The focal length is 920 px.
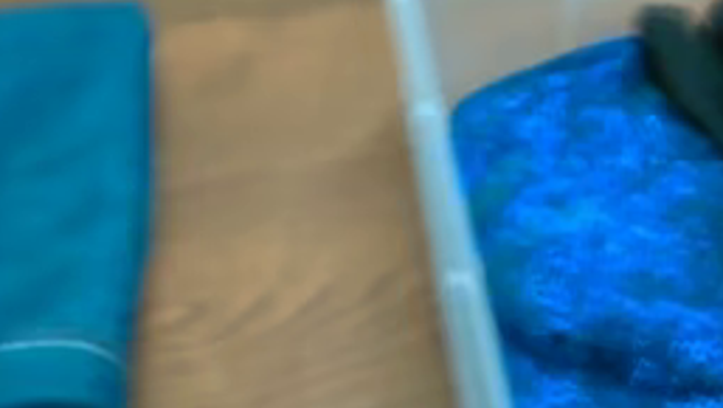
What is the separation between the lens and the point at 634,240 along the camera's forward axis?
0.348m

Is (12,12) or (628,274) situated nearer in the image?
(628,274)

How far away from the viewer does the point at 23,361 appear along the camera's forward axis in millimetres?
361

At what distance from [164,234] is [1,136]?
9.6cm

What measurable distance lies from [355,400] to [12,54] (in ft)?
0.896

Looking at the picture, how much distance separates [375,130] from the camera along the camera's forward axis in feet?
1.730

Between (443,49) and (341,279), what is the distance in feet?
0.424

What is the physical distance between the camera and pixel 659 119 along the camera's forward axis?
0.400 metres

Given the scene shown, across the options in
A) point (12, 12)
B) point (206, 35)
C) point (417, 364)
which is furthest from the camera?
point (206, 35)

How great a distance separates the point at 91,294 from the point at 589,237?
203 mm

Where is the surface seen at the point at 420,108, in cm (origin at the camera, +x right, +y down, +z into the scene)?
(2.1, -3.5, 32.7)

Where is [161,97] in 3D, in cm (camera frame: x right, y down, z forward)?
(-12.4, -6.7, 57.3)

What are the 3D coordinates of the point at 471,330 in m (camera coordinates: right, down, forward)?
(0.032, 0.037, 0.270)

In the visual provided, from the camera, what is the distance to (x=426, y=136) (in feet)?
1.042

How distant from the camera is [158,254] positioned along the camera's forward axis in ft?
1.570

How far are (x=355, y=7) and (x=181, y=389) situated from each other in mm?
307

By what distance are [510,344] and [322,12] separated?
33.8 centimetres

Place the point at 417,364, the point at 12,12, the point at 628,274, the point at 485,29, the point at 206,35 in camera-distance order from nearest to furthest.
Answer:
the point at 628,274, the point at 417,364, the point at 485,29, the point at 12,12, the point at 206,35

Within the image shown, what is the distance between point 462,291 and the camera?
0.277 m

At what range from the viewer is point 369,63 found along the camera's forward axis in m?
0.574

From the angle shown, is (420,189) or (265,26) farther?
(265,26)

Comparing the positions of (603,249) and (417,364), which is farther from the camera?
(417,364)

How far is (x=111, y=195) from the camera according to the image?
1.403ft
